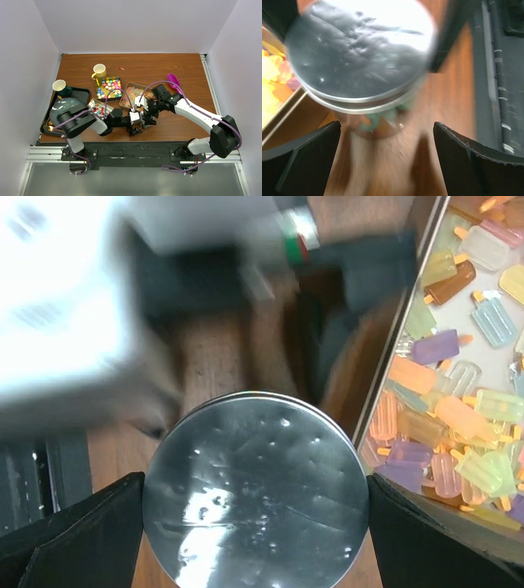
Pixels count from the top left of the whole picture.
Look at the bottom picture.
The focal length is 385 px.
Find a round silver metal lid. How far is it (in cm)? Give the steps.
Location: (257, 507)
Opposite edges: (142, 503), (367, 503)
Span in pixels = 367 - 142 = 225 px
True span ≈ 7.9 cm
Depth = focal length · true span / span in pixels = 385 · 7.9 / 225 = 13.5 cm
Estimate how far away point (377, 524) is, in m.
0.139
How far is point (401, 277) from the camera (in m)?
0.114
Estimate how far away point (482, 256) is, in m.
0.206
